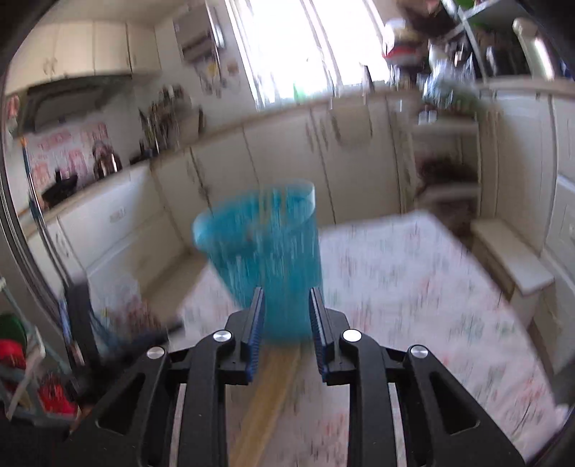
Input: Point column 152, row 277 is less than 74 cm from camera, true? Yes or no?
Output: No.
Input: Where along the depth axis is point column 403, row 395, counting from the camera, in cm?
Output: Approximately 5.5 cm.
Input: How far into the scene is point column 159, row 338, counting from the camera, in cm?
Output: Somewhere near 17.0 cm.
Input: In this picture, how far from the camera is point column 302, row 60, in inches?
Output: Maybe 48.2 in.
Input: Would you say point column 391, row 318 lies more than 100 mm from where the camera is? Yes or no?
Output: Yes.
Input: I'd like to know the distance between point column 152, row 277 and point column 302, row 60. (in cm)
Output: Around 185.1 cm, point to point.
